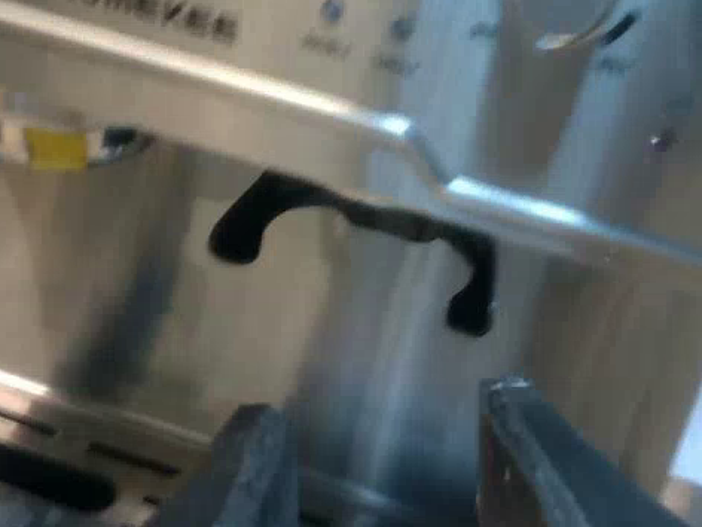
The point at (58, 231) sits 34 cm from the camera.
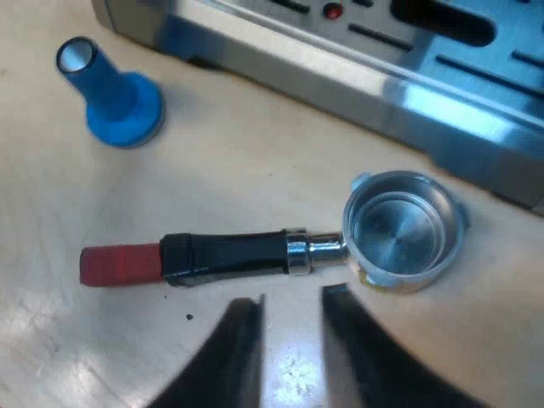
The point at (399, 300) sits 29 cm from the camera.
